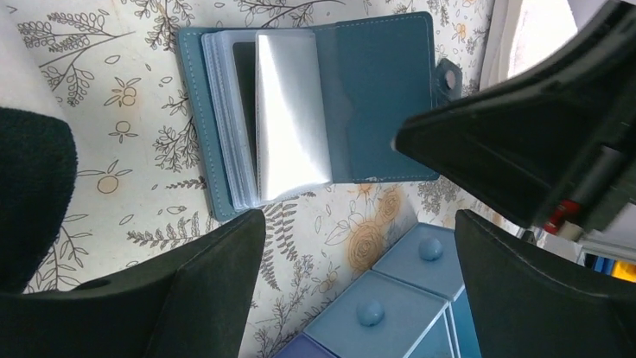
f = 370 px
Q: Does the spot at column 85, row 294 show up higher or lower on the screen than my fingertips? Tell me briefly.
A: In the picture, the spot at column 85, row 294 appears lower than the fingertips.
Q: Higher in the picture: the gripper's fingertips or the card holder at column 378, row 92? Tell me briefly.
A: In the picture, the card holder at column 378, row 92 appears higher than the gripper's fingertips.
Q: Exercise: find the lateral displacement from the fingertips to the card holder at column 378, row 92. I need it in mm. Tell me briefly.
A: Around 9 millimeters right.
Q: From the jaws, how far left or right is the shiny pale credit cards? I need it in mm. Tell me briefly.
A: Roughly 43 millimeters left.
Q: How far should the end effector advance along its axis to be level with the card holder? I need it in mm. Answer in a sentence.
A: The card holder is 89 millimeters ahead.
